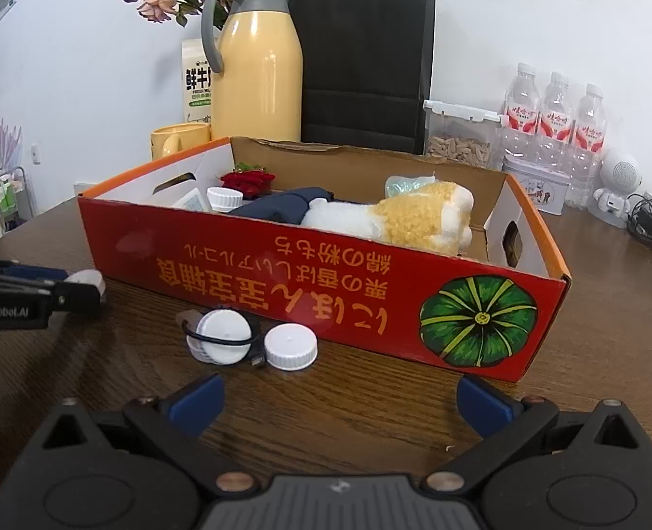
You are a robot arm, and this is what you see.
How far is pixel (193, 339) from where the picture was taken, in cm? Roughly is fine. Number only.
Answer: 18
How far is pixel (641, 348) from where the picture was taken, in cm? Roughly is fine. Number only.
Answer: 20
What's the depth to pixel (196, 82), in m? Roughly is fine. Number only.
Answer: 0.56
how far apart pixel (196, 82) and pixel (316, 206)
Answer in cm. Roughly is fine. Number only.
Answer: 47
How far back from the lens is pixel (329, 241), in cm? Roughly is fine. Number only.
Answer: 17
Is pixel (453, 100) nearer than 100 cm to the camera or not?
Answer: yes
